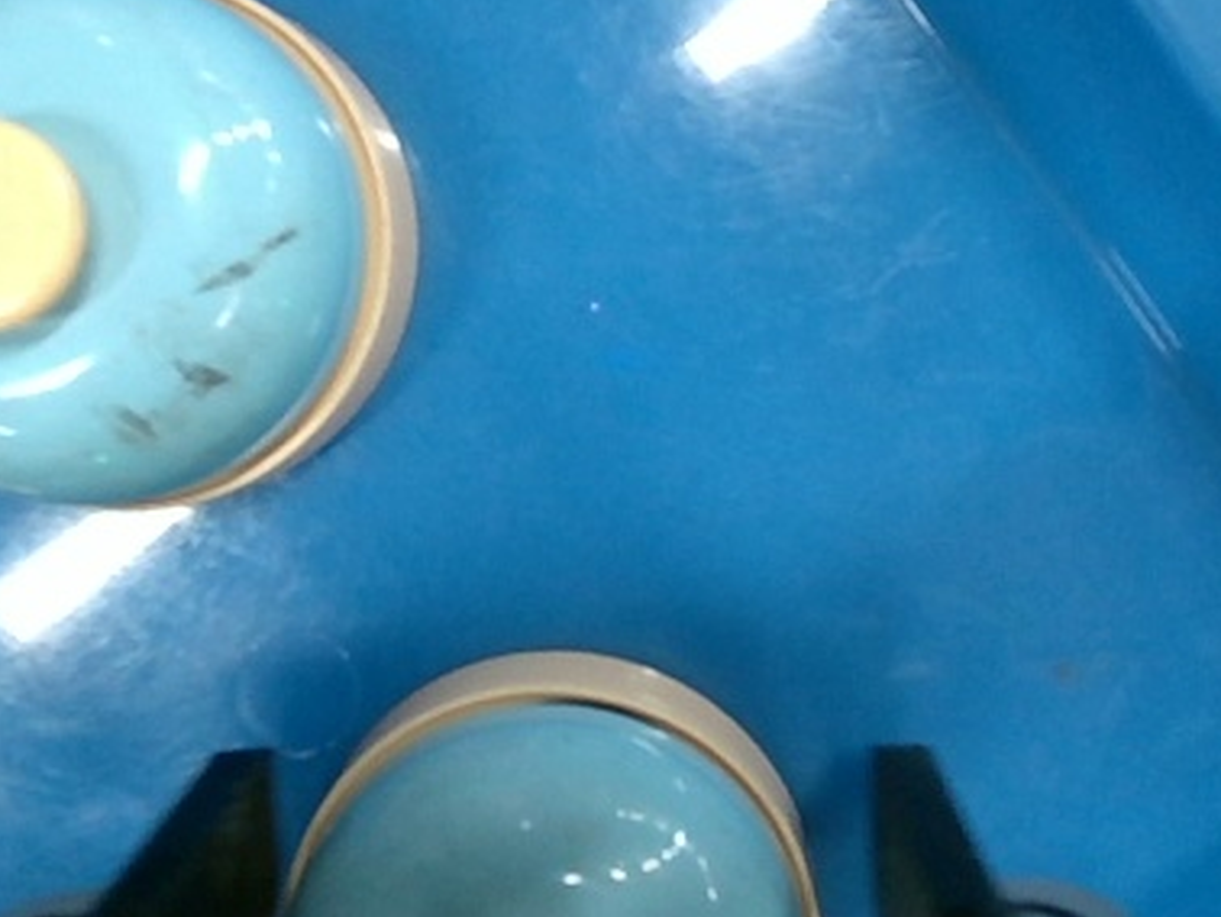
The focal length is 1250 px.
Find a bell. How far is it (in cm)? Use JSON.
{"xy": [553, 908], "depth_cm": 12.3}
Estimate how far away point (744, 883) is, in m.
0.130
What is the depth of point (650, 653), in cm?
15.8
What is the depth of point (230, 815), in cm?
13.7
